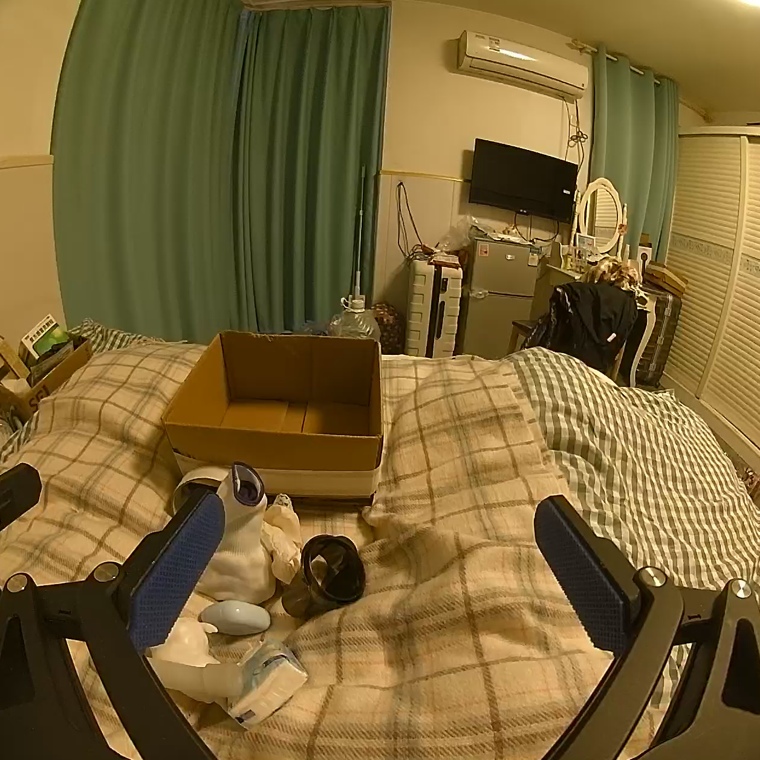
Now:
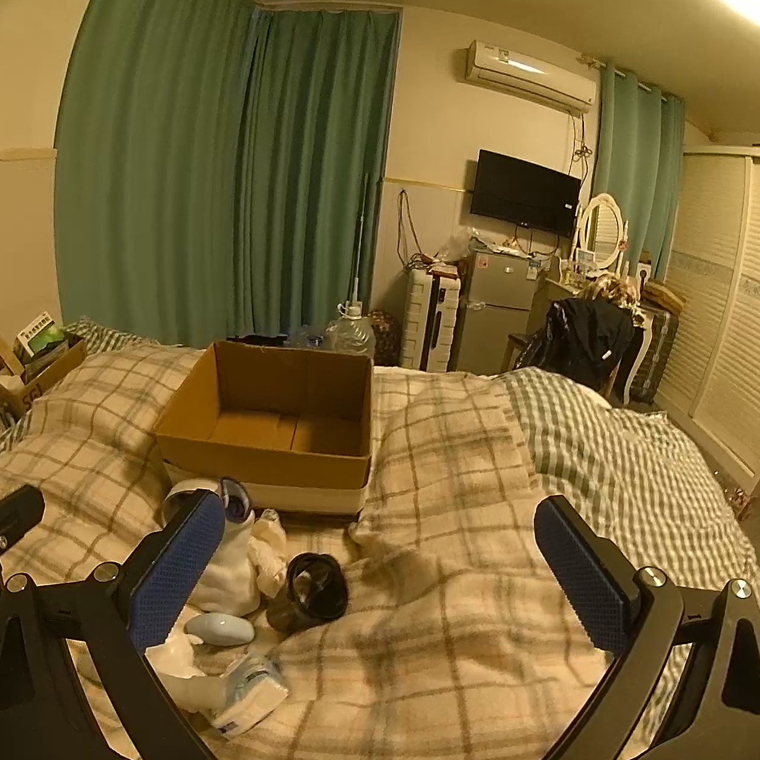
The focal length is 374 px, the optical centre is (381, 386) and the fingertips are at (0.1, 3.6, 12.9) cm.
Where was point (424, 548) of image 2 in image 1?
[440, 526]
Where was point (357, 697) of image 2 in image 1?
[379, 679]
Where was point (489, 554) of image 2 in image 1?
[506, 529]
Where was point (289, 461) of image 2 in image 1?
[301, 444]
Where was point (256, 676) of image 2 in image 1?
[273, 661]
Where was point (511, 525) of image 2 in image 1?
[526, 500]
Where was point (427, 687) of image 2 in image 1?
[450, 664]
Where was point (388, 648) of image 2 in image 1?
[408, 627]
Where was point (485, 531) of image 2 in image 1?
[501, 506]
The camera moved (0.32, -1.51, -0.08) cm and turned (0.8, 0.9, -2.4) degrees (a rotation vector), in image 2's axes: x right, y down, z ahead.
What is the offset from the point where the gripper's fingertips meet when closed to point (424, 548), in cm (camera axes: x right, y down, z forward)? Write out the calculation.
Match in image 1: (440, 526)
Lens distortion: too large to triangulate
Depth ≈ 31.1 cm
Right of the camera ≈ 3.9 cm
Down from the camera ≈ 14.5 cm
From the fingertips = (right, down, depth) - fingertips = (3.9, 14.5, 31.1) - (0.1, 3.6, 12.9) = (3.8, 10.9, 18.2) cm
Is that point where the fingertips would close? no
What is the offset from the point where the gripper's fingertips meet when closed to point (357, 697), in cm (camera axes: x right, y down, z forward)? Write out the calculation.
Match in image 1: (379, 679)
Lens distortion: too large to triangulate
Depth ≈ 17.1 cm
Right of the camera ≈ -1.5 cm
Down from the camera ≈ 19.2 cm
From the fingertips = (right, down, depth) - fingertips = (-1.5, 19.2, 17.1) - (0.1, 3.6, 12.9) = (-1.6, 15.6, 4.2) cm
Is that point where the fingertips would close? no
